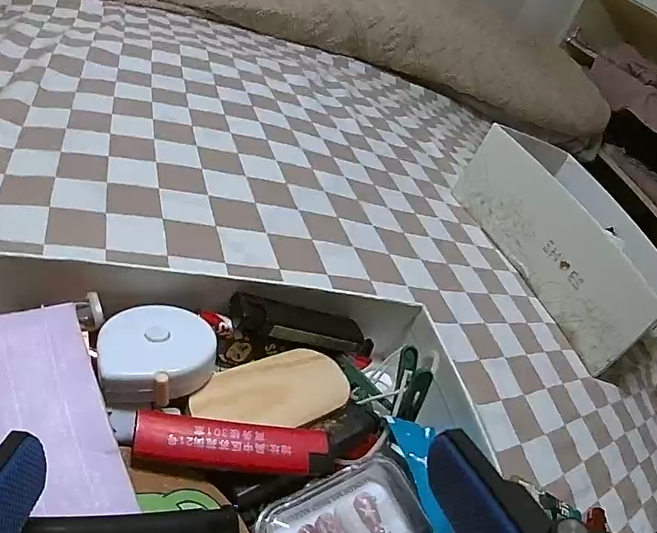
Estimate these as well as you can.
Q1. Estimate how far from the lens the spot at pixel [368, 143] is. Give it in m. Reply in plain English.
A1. The spot at pixel [368, 143] lies at roughly 0.576 m from the camera.

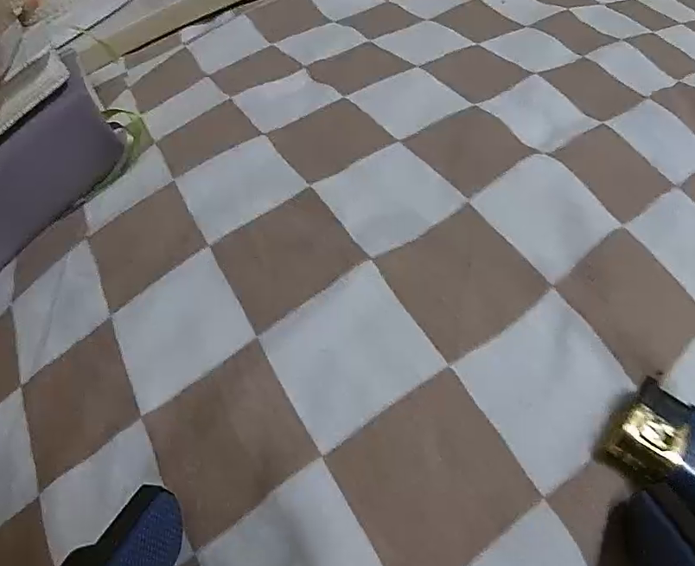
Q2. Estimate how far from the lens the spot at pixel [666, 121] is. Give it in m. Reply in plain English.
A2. The spot at pixel [666, 121] lies at roughly 0.184 m from the camera.

